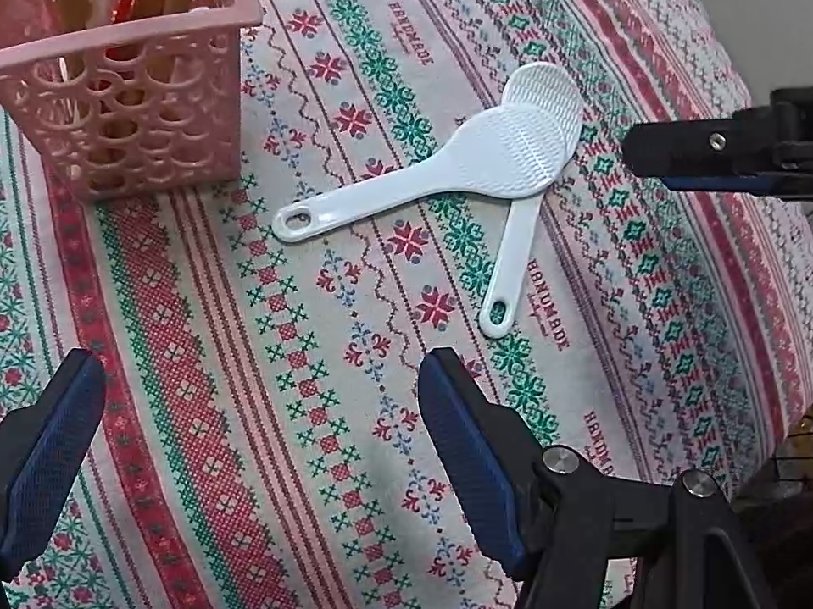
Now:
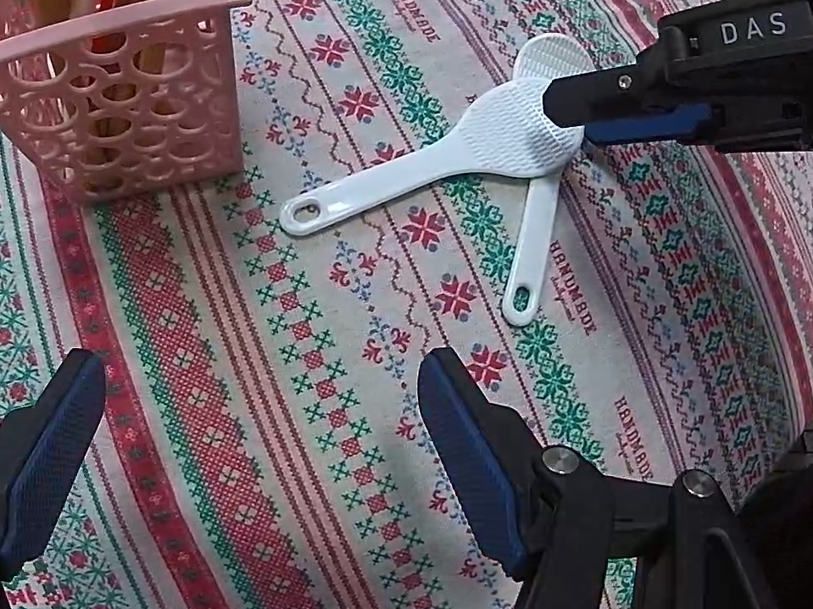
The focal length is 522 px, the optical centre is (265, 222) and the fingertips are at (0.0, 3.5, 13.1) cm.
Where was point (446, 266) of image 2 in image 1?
[427, 278]
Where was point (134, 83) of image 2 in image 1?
[144, 90]
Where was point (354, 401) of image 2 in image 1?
[335, 401]
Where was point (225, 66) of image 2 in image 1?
[231, 79]
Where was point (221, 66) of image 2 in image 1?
[228, 79]
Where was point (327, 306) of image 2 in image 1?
[313, 309]
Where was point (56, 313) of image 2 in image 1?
[54, 304]
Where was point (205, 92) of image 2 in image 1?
[211, 102]
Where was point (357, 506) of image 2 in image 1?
[333, 501]
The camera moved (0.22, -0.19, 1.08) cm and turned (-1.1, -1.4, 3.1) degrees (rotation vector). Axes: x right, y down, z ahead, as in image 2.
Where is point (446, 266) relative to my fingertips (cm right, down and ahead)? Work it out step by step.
Match in image 1: (427, 278)
Lens distortion: small
With the camera's turn undone = (427, 278) rotated by (1.1, 1.4, -3.1) degrees = (443, 259)
Shift in y = 259 - 266 = -7 px, too small to triangulate
Depth ≈ 18.7 cm
Right of the camera ≈ 6.8 cm
Down from the camera ≈ 1.6 cm
From the fingertips = (right, down, depth) - fingertips = (6.8, 1.6, 18.7) - (0.0, 3.5, 13.1) = (6.8, -1.9, 5.6) cm
Would the fingertips close on that exact spot? no
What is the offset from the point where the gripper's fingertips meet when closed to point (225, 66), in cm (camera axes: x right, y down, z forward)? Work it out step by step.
Match in image 1: (231, 79)
Lens distortion: small
With the camera's turn undone = (231, 79) rotated by (1.1, 1.4, -3.1) degrees = (236, 70)
Shift in x = 236 - 225 = 11 px
Pixels from centre = 236 - 265 = -29 px
Depth = (focal length × move right - pixels from centre × move ahead) / shift = (522 × 0.22 - (-29) × 1.08) / 11 = (114.84 - (-31.32)) / 11 = 146.16 / 11 = 13.3 cm
Right of the camera = (x - centre x) × depth / focal length = (225 - 265) × 13.3 / 522 = -1.0 cm
Down from the camera = (y - centre y) × depth / focal length = (66 - 222) × 13.3 / 522 = -4.0 cm
From the fingertips = (right, down, depth) - fingertips = (-1.0, -4.0, 13.3) - (0.0, 3.5, 13.1) = (-1.0, -7.5, 0.2) cm
Would the fingertips close on that exact spot? no
